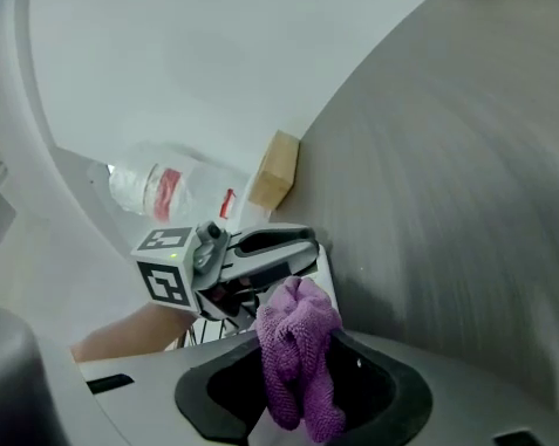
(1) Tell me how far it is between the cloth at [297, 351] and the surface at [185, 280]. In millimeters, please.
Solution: They're about 121 mm apart.
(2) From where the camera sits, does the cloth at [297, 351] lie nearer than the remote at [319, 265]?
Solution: Yes
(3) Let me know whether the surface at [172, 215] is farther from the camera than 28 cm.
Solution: Yes
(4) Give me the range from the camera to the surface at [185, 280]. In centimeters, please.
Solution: 15.0 cm.
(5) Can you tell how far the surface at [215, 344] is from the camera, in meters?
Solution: The camera is 0.076 m from the surface at [215, 344].
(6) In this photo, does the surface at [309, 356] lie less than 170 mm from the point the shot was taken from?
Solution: Yes
